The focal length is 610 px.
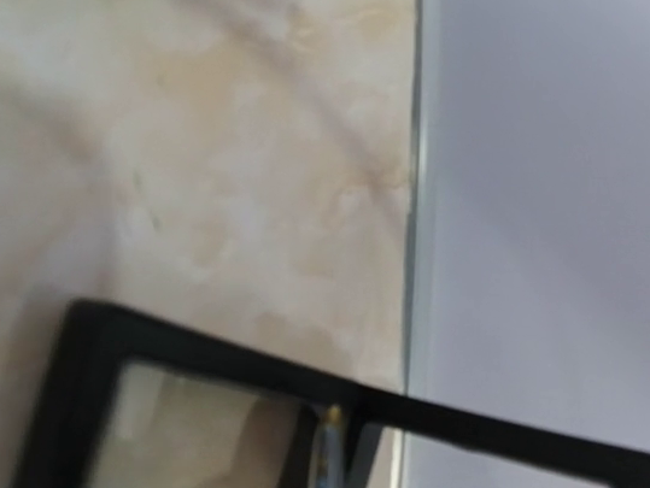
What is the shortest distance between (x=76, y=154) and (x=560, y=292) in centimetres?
15.9

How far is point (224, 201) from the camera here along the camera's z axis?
114mm

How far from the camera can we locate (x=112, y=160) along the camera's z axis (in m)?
0.095

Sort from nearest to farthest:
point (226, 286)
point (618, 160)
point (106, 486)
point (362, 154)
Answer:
1. point (106, 486)
2. point (226, 286)
3. point (362, 154)
4. point (618, 160)

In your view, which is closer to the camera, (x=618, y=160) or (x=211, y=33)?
(x=211, y=33)

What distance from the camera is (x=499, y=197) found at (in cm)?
20.0

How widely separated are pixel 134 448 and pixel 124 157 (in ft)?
0.161

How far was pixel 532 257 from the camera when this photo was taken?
19.9 cm

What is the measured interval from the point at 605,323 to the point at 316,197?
11.3cm

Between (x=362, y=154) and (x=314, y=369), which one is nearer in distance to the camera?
(x=314, y=369)

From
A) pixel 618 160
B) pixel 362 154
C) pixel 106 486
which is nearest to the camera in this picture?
pixel 106 486

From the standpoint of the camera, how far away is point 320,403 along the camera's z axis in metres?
0.123

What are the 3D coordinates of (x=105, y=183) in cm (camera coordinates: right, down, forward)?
(-3.5, -1.0, 9.5)

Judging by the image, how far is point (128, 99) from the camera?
3.80 inches

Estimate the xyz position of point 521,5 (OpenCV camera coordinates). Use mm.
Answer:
(70, -84, 205)

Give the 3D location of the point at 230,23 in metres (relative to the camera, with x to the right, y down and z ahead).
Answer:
(-0.018, -0.042, 0.111)

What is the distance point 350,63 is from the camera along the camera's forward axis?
0.455 feet

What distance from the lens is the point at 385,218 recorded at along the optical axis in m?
0.152

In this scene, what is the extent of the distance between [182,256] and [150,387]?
24 mm

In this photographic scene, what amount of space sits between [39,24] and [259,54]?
1.78 inches

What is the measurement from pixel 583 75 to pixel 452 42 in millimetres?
46

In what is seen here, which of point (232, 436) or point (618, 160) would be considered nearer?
point (232, 436)

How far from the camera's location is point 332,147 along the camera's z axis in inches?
5.33
